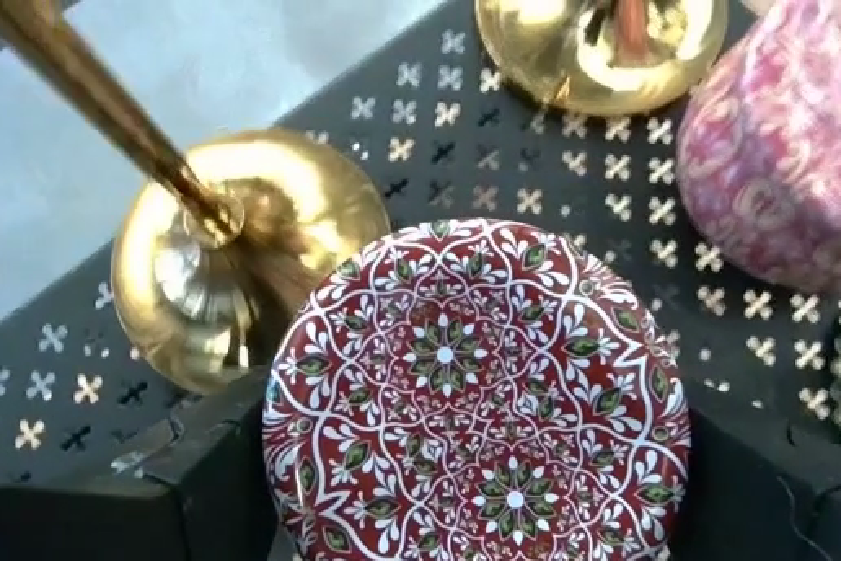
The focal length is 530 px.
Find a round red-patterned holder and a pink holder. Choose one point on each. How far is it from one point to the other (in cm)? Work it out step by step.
Round red-patterned holder: pixel (476, 410), depth ≈ 7.8 cm
Pink holder: pixel (827, 149), depth ≈ 9.6 cm
Difference across the image ≈ 8.0 cm
Depth difference = 9.6 - 7.8 = 1.8 cm
Distance = sqrt(difference across the image^2 + depth difference^2) = sqrt(8.0^2 + 1.8^2) = 8.2 cm
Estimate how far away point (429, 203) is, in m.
0.131
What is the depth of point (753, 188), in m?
0.105
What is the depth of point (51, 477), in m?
0.118
